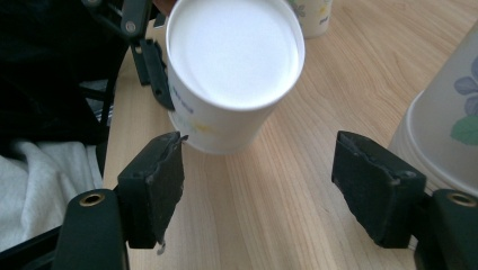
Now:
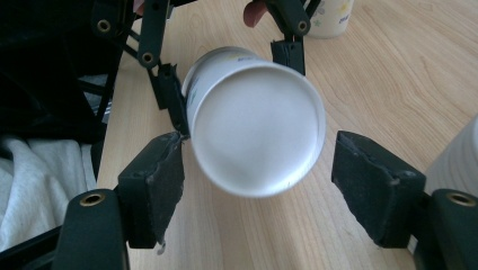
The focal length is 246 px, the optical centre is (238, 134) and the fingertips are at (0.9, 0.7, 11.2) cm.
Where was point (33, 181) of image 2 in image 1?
[46, 177]
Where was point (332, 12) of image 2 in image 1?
[312, 15]
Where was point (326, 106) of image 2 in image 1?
[308, 100]
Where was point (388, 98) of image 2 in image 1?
[363, 91]
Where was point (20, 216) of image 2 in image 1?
[38, 206]
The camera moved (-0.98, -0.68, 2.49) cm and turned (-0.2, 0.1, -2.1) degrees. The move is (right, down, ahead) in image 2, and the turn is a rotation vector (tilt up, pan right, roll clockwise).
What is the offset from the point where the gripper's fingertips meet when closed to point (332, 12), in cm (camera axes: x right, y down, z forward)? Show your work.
In image 1: (312, 15)
Lens distortion: small
Without the rotation = (312, 15) rotated by (0.2, -0.1, 2.1) degrees = (316, 17)
Parallax in x = 316 - 332 = -16 px
Pixels from centre = 316 - 238 = 78 px
Depth = (focal length * move right - pixels from centre * move ahead) / parallax = (246 * (-0.98) - 78 * 2.49) / (-16) = (-241.08 - 194.22) / (-16) = -435.3 / (-16) = 27.2 cm
Right of the camera = (x - centre x) * depth / focal length = (332 - 238) * 27.2 / 246 = 10.4 cm
Down from the camera = (y - centre y) * depth / focal length = (12 - 134) * 27.2 / 246 = -13.5 cm
Offset = (right, down, depth) - fingertips = (10.4, -13.5, 27.2) - (0.9, 0.7, 11.2) = (9.5, -14.2, 16.0) cm
Between the fingers? no
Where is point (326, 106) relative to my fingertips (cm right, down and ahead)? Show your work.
In image 1: (308, 100)
Lens distortion: small
Without the rotation = (308, 100) rotated by (0.2, -0.1, 2.1) degrees = (309, 102)
Parallax in x = 309 - 326 = -17 px
Pixels from centre = 309 - 238 = 71 px
Depth = (focal length * move right - pixels from centre * move ahead) / parallax = (246 * (-0.98) - 71 * 2.49) / (-17) = (-241.08 - 176.79) / (-17) = -417.87 / (-17) = 24.6 cm
Right of the camera = (x - centre x) * depth / focal length = (326 - 238) * 24.6 / 246 = 8.8 cm
Down from the camera = (y - centre y) * depth / focal length = (106 - 134) * 24.6 / 246 = -2.8 cm
Offset = (right, down, depth) - fingertips = (8.8, -2.8, 24.6) - (0.9, 0.7, 11.2) = (7.9, -3.5, 13.4) cm
Between the fingers? no
